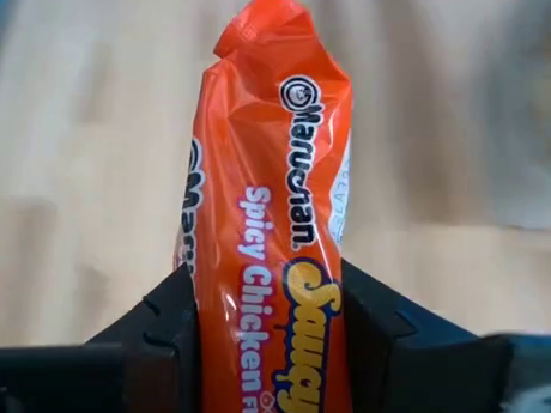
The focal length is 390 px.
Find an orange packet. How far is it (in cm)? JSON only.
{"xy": [267, 183], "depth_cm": 7.9}
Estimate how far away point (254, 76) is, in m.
0.088
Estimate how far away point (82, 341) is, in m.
0.275
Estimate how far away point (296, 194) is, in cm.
7.8
